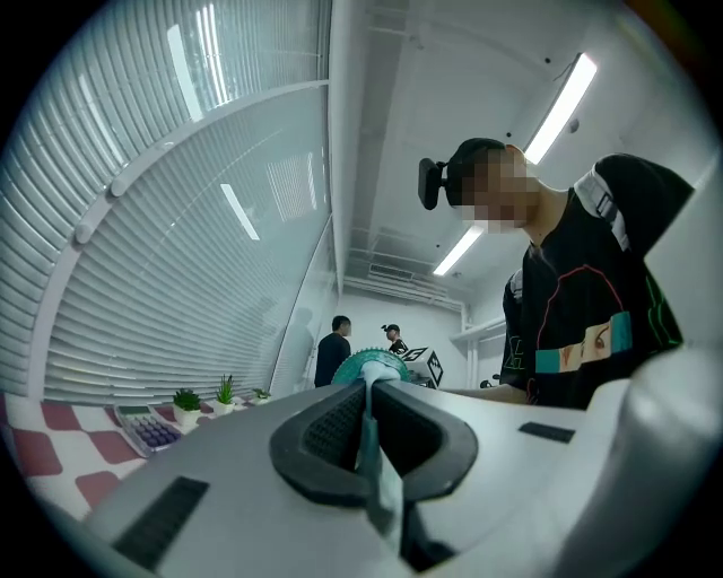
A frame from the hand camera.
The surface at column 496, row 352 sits 2.69 metres from the camera.
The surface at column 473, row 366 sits 3.03 metres from the camera.
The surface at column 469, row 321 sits 3.58 metres from the camera.
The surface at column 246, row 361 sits 0.67 metres from the camera.
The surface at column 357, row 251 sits 3.54 metres from the camera.
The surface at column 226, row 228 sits 0.44 metres from the camera.
